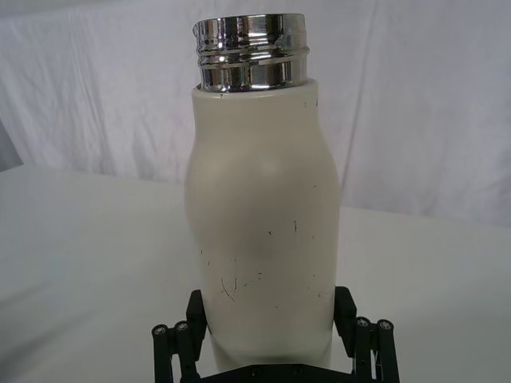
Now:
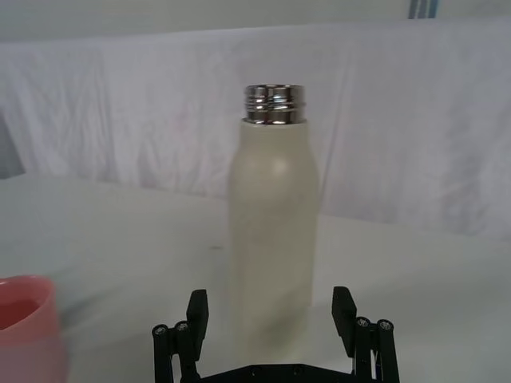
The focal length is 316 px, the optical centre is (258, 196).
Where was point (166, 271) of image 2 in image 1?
[149, 289]
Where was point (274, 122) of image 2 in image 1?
[252, 86]
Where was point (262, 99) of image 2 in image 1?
[224, 41]
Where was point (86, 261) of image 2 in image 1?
[58, 274]
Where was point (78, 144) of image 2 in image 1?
[70, 132]
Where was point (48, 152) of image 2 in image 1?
[41, 141]
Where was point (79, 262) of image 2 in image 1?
[49, 277]
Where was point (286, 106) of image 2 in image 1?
[271, 53]
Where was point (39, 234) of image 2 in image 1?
[14, 239]
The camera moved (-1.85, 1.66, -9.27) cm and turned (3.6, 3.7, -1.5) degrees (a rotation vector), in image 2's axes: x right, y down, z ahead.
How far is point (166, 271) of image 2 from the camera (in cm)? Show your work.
In image 1: (149, 289)
Lens distortion: small
Without the rotation = (149, 289) rotated by (-3.6, -3.7, 1.5) degrees = (120, 310)
Shift in x = 120 - 166 = -46 px
Pixels from centre = 120 - 258 = -138 px
Depth = (focal length * move right - pixels from centre * move ahead) / shift = (316 * (-1.85) - (-138) * (-9.27)) / (-46) = (-584.6 - 1279.26) / (-46) = -1863.86 / (-46) = 40.5 cm
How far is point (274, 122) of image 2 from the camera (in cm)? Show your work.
In image 1: (252, 86)
Lens distortion: small
Without the rotation = (252, 86) rotated by (-3.6, -3.7, 1.5) degrees = (234, 107)
Shift in x = 234 - 274 = -40 px
Pixels from centre = 234 - 258 = -24 px
Depth = (focal length * move right - pixels from centre * move ahead) / shift = (316 * (-1.85) - (-24) * (-9.27)) / (-40) = (-584.6 - 222.48) / (-40) = -807.08 / (-40) = 20.2 cm
